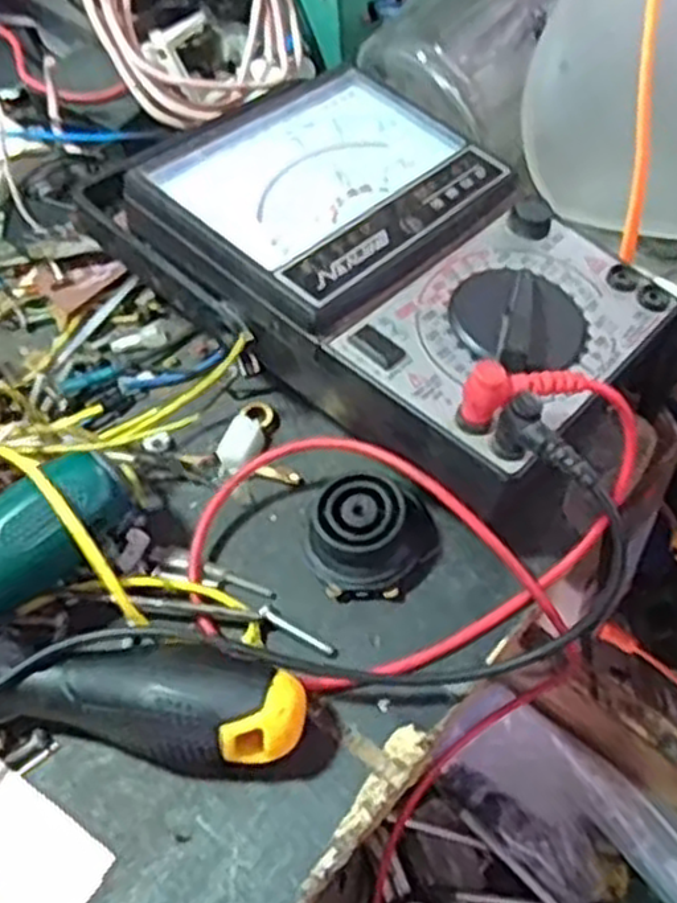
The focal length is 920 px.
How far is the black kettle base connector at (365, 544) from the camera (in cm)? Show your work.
Edges: (307, 537), (439, 537)
Actual size ≈ 4.2 cm
Size in the image = 439 - 307 = 132 px
Depth = focal length × actual size / size in the image = 920 × 4.2 / 132 = 29.3 cm
